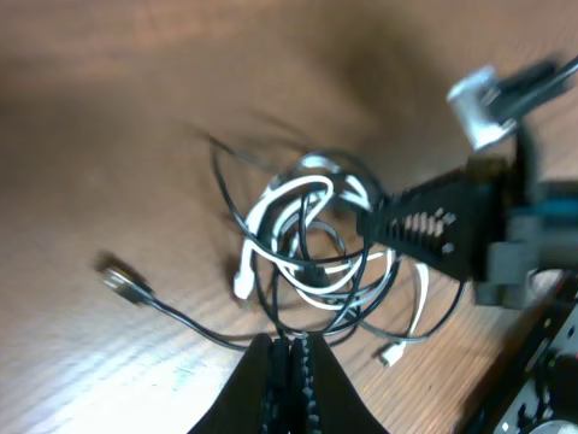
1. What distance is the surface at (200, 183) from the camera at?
25.9 cm, roughly.
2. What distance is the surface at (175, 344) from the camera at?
24.0 cm, roughly.
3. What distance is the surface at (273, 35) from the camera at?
29.9 cm, roughly.
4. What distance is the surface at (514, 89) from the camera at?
20.2 cm, roughly.
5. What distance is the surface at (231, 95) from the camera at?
27.7 cm, roughly.
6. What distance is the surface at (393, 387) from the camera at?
31.9 cm, roughly.
